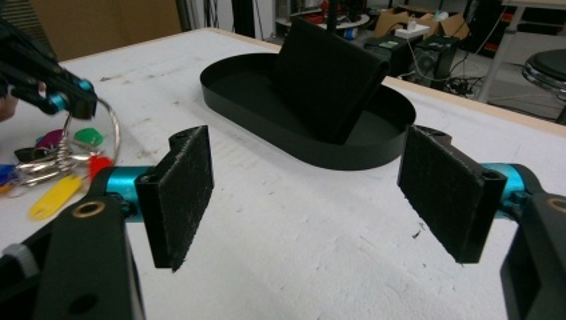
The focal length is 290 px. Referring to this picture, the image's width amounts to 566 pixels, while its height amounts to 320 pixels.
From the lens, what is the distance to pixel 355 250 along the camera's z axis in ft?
0.686

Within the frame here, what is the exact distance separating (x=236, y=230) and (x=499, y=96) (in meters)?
2.113

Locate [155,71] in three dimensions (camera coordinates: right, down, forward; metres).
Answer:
(-0.218, -0.151, 0.496)

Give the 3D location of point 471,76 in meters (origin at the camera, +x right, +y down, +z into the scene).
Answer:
(1.275, -0.560, 1.944)

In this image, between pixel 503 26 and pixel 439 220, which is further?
pixel 503 26

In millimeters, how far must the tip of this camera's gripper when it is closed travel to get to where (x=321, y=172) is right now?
168

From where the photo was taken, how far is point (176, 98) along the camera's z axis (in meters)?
0.410

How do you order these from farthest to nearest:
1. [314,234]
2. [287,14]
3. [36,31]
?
[287,14]
[36,31]
[314,234]

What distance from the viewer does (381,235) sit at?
21.9 cm

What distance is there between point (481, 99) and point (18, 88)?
6.222 ft

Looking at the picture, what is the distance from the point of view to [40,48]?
0.279m

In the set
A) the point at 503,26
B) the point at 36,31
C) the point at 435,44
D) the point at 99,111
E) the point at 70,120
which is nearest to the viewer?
the point at 70,120

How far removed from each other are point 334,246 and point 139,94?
36.2 cm

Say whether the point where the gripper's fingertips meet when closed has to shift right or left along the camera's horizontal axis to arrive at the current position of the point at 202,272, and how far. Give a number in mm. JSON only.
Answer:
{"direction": "left", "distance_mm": 64}

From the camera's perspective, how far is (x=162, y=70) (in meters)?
0.499

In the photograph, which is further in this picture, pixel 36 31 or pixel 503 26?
pixel 503 26

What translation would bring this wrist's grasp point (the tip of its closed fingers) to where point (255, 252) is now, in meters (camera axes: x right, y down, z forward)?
(-0.028, 0.061, 0.097)

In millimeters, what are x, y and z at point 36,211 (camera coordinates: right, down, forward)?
(-207, 44, 242)

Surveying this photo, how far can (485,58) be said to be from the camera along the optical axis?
223.3 cm

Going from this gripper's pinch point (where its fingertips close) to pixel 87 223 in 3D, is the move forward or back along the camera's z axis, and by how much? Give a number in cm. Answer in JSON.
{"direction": "back", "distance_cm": 4.9}

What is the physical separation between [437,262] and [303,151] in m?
0.144

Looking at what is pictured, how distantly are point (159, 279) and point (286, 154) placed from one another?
16.3cm

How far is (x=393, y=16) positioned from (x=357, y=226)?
2.547 metres

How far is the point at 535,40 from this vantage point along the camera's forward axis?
1.374 meters

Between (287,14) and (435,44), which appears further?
(287,14)

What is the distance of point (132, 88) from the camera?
0.440 meters

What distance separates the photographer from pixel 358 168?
0.277 metres
